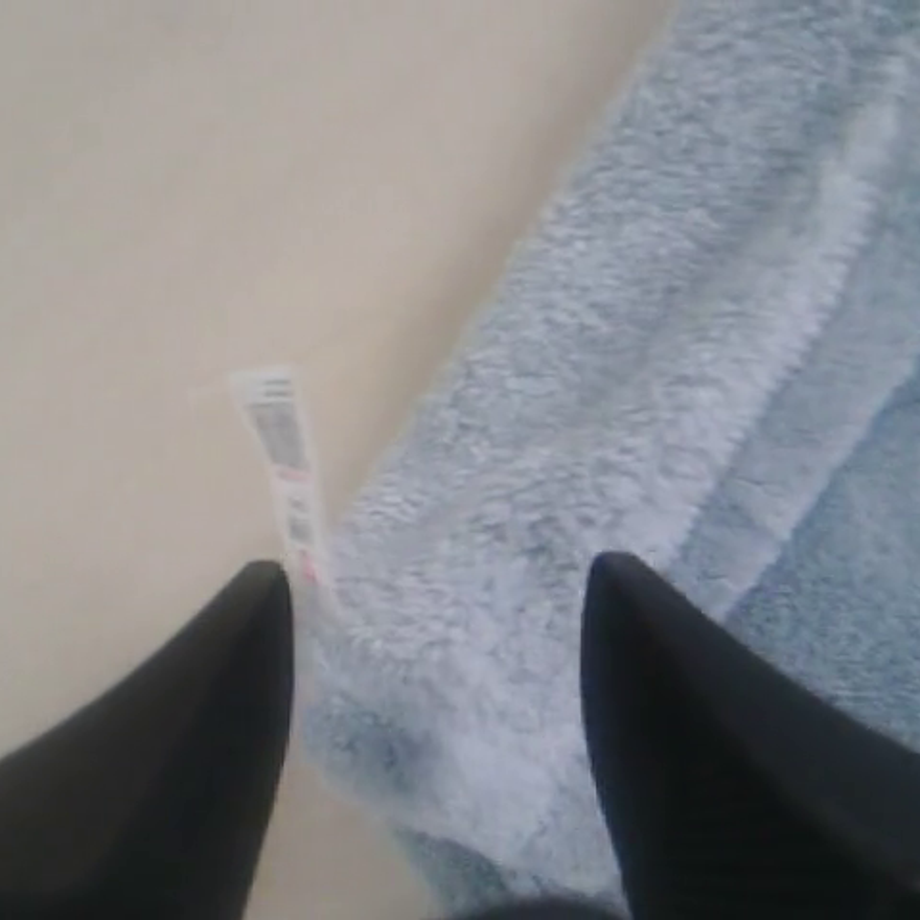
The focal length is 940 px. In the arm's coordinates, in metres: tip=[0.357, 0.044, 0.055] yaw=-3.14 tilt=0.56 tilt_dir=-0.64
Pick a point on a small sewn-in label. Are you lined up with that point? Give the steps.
Small sewn-in label: pixel (282, 451)
Spot straight below the gripper: (565, 596)
Error right in the image ≈ -0.080 m
Error up in the image ≈ 0.020 m
Image right, in the arm's axes = (cos(yaw), sin(yaw)) = (cos(-3.14), sin(-3.14)) = (-1.000, -0.002)
Image up, in the arm's axes = (-sin(yaw), cos(yaw)) = (0.002, -1.000)
Move = error right × image right + error up × image up = -0.080 × (-1.000, -0.002) + 0.020 × (0.002, -1.000) = (0.080, -0.020) m
New position = tip + move = (0.357, 0.044) + (0.080, -0.020) = (0.437, 0.024) m
Distance to move = √(0.080² + (-0.020)²) = 0.082 m
Lined up (within 0.02 m)? 0.082 ≥ 0.02, so no
